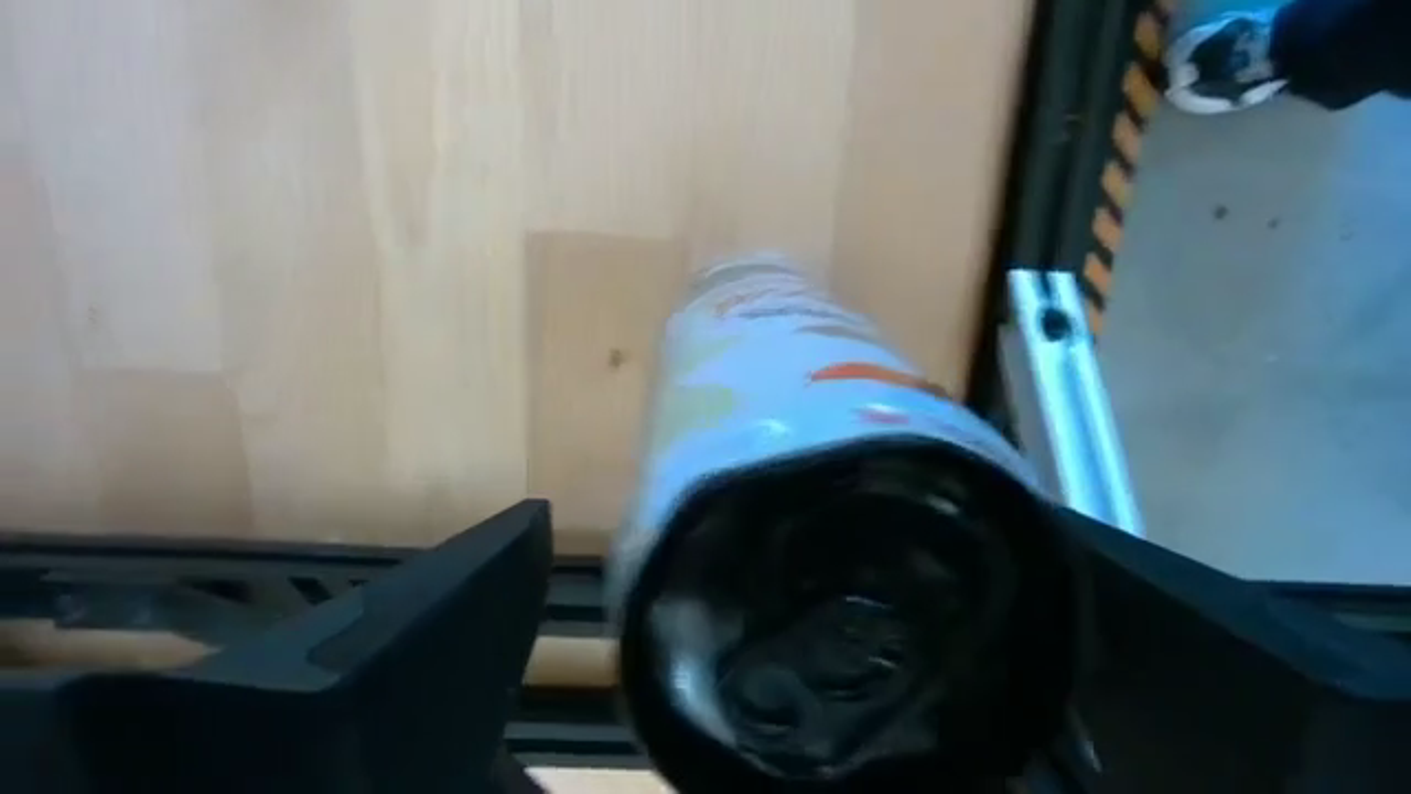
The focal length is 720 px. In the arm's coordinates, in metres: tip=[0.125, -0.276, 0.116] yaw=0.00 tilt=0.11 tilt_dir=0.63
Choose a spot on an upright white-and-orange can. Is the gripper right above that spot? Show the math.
Upright white-and-orange can: pixel (759, 420)
Where the gripper would land: (777, 528)
Offset right in the picture ≈ -0.006 m
Offset up in the picture ≈ 0.024 m
Picture right, in the arm's axes = (cos(yaw), sin(yaw)) = (cos(0.00), sin(0.00)) = (1.000, 0.000)
Picture up, in the arm's axes = (-sin(yaw), cos(yaw)) = (0.000, 1.000)
Move = offset right * picture right + offset up * picture up = -0.006 * (1.000, 0.000) + 0.024 * (0.000, 1.000) = (-0.006, 0.024) m
Goal = tip + move = (0.125, -0.276) + (-0.006, 0.024) = (0.119, -0.252) m
Distance to move = sqrt((-0.006)^2 + 0.024^2) = 0.025 m
Lined up (within 0.02 m)? 0.025 >= 0.02, so no
